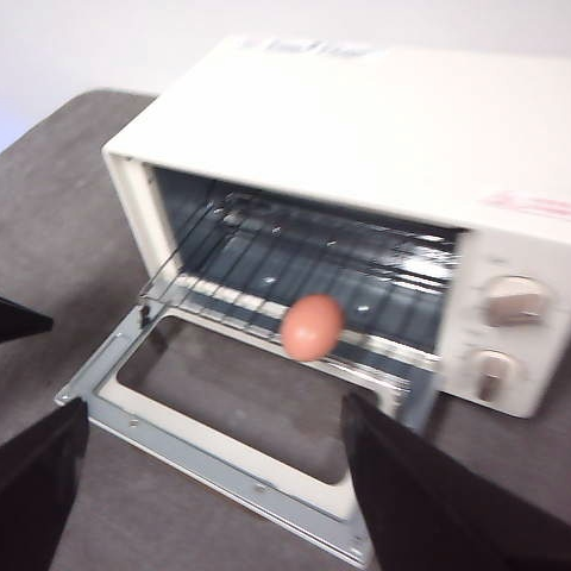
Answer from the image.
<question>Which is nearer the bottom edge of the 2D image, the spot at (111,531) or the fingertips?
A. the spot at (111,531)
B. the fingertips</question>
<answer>A.</answer>
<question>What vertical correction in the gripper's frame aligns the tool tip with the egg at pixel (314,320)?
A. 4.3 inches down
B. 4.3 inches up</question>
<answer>A.</answer>
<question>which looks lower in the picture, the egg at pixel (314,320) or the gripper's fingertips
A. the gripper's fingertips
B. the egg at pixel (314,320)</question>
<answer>A.</answer>
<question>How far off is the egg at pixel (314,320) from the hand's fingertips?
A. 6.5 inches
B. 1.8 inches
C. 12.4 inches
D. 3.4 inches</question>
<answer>C.</answer>
